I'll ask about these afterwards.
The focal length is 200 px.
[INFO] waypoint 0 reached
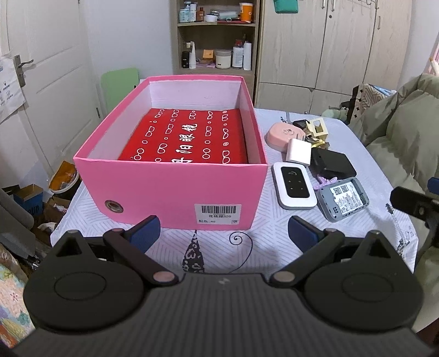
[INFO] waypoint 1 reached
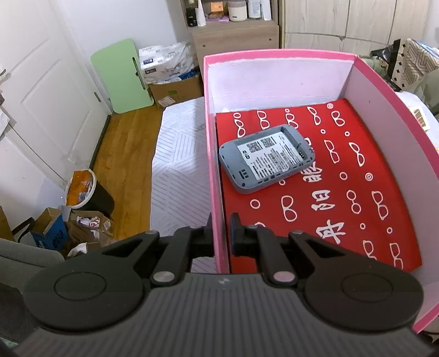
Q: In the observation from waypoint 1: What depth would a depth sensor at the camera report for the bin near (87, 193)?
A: Approximately 849 mm.
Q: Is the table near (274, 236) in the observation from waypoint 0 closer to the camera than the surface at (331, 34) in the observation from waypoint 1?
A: Yes.
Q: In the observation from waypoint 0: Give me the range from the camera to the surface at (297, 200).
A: Approximately 285 mm.
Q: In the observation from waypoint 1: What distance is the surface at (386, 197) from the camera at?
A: Approximately 173 mm.
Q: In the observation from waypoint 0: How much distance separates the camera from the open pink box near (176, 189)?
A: Approximately 203 mm.
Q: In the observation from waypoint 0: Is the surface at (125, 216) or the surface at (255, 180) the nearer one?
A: The surface at (255, 180).
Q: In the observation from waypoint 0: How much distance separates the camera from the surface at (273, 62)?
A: Approximately 1088 mm.
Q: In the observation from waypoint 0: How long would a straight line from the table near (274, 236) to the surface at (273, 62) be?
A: Approximately 1143 mm.
